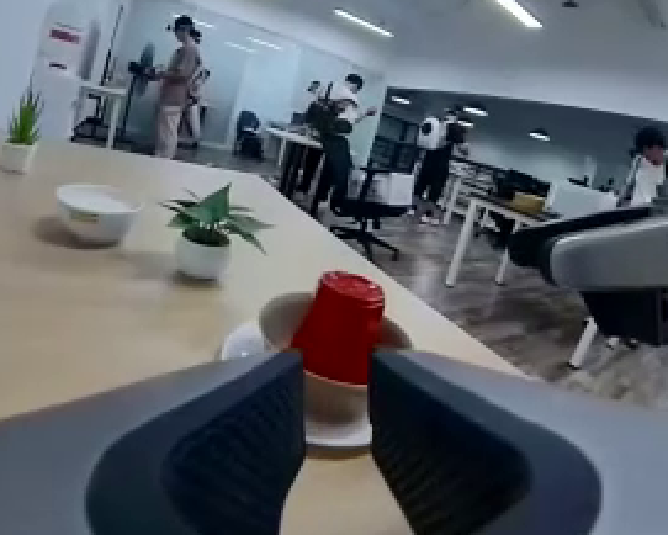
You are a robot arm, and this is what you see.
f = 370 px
[request] Say which is nearer to the lens: the point at (173, 356) or the point at (373, 193).
(A) the point at (173, 356) (B) the point at (373, 193)
[reply] (A)
[request] Say which is nearer to the lens: the point at (326, 479) or the point at (447, 383).
(A) the point at (447, 383) (B) the point at (326, 479)
[reply] (A)
[request] Say which is nearer to the lens: the point at (168, 232) or the point at (146, 8).
(A) the point at (146, 8) (B) the point at (168, 232)
[reply] (B)
[request] What distance separates the point at (439, 156) from the camera?
(A) 447.6 centimeters (B) 643.7 centimeters
[reply] (A)
[request] What distance is there between the point at (146, 8) and the point at (373, 193)?
(A) 959.4 centimeters (B) 476.0 centimeters (C) 1362.0 centimeters (D) 675.7 centimeters
[reply] (B)
